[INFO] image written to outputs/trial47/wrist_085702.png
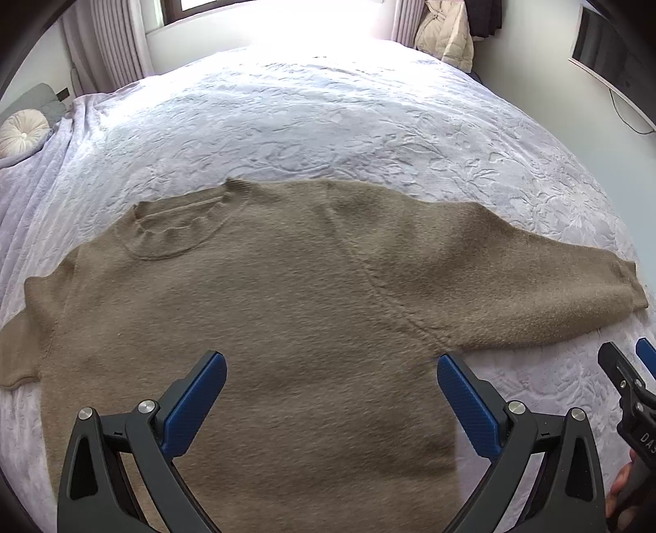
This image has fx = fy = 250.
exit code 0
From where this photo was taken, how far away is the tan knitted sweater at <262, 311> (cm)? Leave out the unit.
17.3
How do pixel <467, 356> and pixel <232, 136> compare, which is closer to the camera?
pixel <467, 356>
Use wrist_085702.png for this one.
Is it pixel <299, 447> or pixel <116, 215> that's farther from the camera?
pixel <116, 215>
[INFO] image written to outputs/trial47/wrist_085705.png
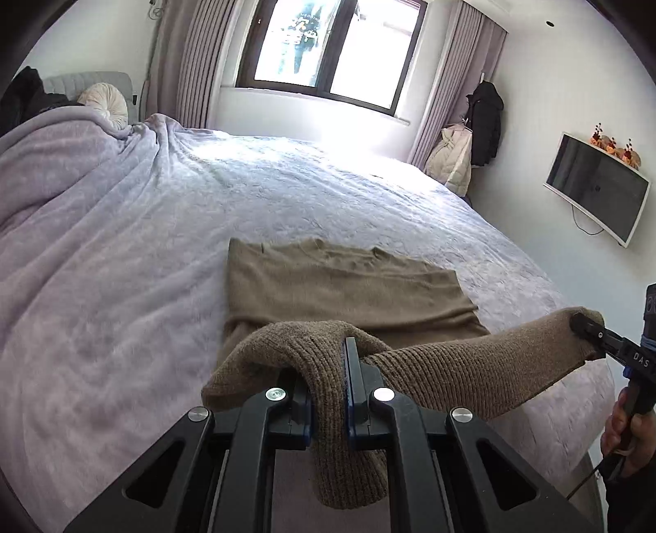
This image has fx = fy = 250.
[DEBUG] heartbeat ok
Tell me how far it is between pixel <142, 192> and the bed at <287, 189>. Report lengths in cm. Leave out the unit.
43.2
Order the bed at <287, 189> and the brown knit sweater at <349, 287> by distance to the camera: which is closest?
brown knit sweater
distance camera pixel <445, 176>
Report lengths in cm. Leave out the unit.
177.3
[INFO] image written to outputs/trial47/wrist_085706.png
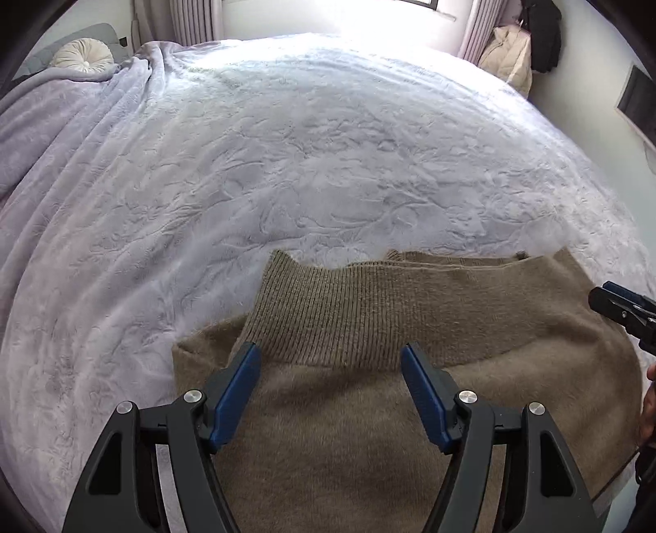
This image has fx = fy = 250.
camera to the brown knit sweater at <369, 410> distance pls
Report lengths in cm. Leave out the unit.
12.2
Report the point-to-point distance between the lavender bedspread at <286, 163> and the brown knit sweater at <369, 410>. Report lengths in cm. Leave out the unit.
23.3
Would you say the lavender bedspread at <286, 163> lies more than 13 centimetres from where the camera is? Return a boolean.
True
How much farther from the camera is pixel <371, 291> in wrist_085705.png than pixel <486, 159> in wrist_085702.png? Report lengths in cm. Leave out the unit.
12.1
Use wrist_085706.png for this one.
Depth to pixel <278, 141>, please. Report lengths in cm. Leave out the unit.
26.2
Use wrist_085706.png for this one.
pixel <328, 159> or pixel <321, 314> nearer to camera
pixel <321, 314>
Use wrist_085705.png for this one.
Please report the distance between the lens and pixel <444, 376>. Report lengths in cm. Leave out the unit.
11.3
